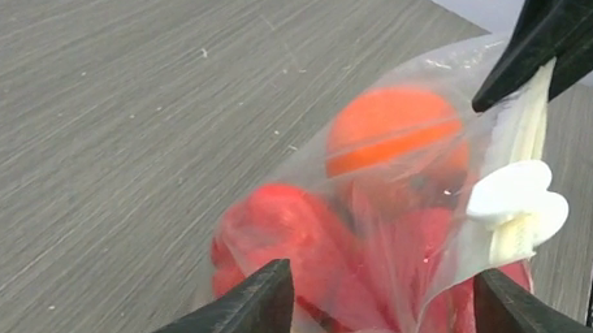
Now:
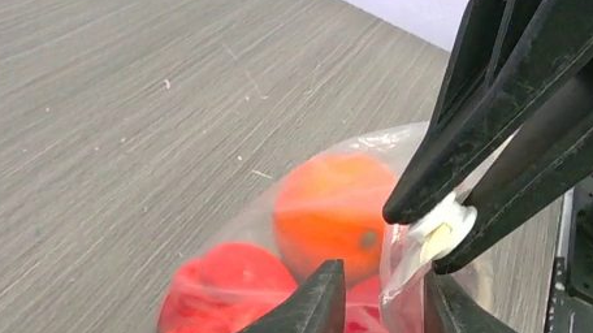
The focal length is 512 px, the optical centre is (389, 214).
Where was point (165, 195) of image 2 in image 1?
[201, 167]
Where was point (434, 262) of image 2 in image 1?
moved
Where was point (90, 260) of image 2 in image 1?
[124, 231]
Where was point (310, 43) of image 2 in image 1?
[349, 17]
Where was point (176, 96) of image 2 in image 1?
[212, 66]
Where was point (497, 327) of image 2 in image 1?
on the gripper
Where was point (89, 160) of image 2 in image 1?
[124, 128]
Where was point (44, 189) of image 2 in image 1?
[79, 155]
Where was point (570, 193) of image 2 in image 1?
out of view
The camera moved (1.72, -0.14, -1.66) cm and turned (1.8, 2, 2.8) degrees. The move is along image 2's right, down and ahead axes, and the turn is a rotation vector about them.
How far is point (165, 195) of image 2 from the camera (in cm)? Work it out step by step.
Same point in image 1: (201, 167)
Lens distortion: small
Corrected for the turn = (201, 167) rotated by (-1.8, -2, -2.8) degrees = (179, 192)
Disparity in x = 179 - 165 = 14 px
Pixels from centre = 179 - 389 = -210 px
Depth = (focal length * move right - pixels from centre * move ahead) / disparity = (512 * 1.72 - (-210) * (-1.66)) / 14 = (880.64 - 348.6) / 14 = 532.04 / 14 = 38.0 cm
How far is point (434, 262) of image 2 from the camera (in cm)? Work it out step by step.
Same point in image 1: it moved, so can't triangulate
Estimated depth ~ 12.2 cm
